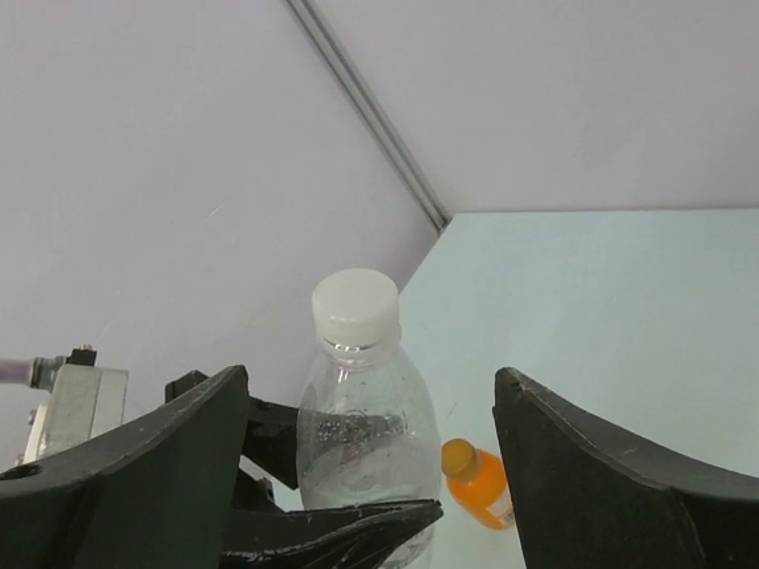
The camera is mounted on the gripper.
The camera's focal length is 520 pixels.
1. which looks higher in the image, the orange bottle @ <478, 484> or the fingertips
the fingertips
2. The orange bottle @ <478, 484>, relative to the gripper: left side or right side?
right
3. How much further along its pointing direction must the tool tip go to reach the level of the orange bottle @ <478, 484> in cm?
11.7 cm
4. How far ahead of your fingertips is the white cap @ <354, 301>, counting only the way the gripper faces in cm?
4.6 cm
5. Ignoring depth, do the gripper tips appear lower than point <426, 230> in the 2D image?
yes
